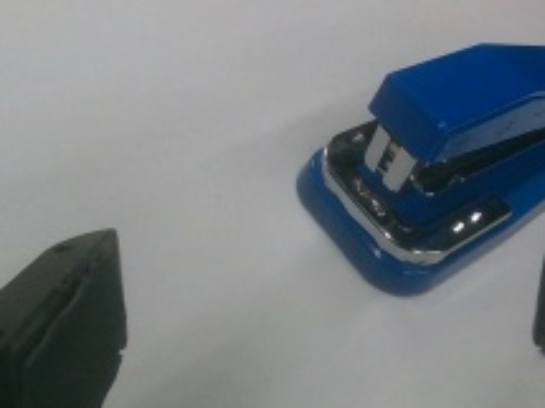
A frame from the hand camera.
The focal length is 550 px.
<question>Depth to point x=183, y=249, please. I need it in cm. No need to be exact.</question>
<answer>16 centimetres.</answer>
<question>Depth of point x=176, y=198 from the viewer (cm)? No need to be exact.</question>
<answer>17 centimetres.</answer>
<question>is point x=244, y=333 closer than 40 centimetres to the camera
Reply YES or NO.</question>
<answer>YES.</answer>
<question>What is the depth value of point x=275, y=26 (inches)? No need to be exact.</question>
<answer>9 inches.</answer>
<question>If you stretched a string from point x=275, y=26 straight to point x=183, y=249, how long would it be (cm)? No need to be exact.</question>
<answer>12 centimetres.</answer>
